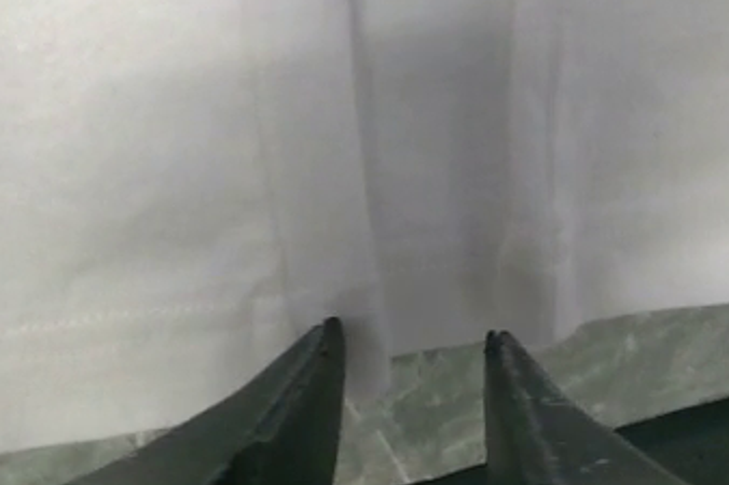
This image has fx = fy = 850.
Input: Determine whether the white fabric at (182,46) is within 2 inches of the end-effector fingertips.
Output: No.
